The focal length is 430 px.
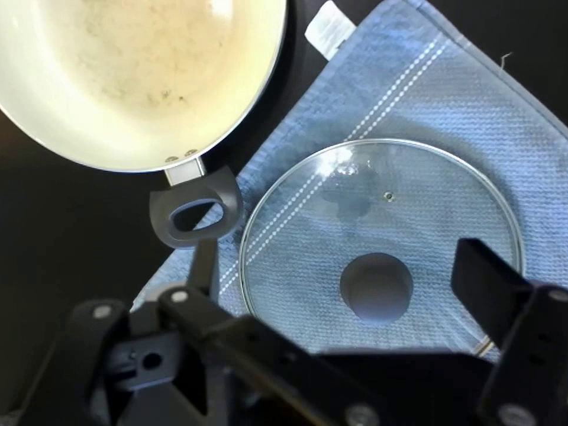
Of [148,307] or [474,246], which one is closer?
[148,307]

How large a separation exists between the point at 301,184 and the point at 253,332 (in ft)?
1.062

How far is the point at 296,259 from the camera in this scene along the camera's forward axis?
0.432 m

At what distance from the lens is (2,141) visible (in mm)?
429

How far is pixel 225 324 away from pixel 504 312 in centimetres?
8.7

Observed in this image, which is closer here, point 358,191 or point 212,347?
point 212,347

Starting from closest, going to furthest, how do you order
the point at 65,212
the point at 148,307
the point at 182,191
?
the point at 148,307, the point at 182,191, the point at 65,212

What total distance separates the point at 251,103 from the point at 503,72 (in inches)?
8.48

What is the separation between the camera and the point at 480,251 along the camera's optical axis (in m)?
0.149

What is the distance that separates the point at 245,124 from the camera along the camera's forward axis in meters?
0.403

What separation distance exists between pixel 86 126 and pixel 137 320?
1.090 feet

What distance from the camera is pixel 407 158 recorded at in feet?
1.302

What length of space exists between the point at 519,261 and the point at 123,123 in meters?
0.388

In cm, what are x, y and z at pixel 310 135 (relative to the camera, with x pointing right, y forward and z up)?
(2.4, 39.6, 7.1)

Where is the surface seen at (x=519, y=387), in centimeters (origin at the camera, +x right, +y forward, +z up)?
(4.1, 7.8, -3.0)

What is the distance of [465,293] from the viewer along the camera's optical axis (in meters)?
0.157

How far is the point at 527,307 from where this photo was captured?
114mm

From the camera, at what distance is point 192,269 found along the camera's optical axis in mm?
134

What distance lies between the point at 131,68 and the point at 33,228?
208 millimetres

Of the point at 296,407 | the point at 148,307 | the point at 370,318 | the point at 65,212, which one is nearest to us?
the point at 296,407

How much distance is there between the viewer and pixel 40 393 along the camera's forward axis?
0.079m

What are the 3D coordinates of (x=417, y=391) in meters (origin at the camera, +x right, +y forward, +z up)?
(0.026, 0.087, -0.035)
